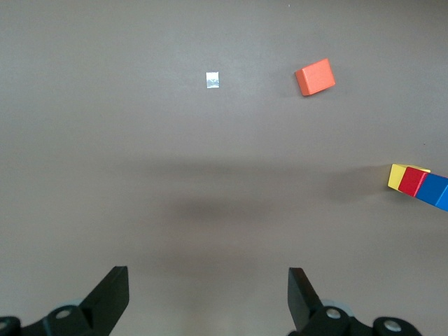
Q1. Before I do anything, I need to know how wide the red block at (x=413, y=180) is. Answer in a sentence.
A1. The width of the red block at (x=413, y=180) is 3.7 cm.

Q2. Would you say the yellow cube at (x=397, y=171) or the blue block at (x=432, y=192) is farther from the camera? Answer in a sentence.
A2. When the yellow cube at (x=397, y=171) and the blue block at (x=432, y=192) are compared by camera distance, the farther is the yellow cube.

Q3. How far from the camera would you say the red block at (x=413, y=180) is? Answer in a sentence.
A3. The range from the camera to the red block at (x=413, y=180) is 49.7 cm.

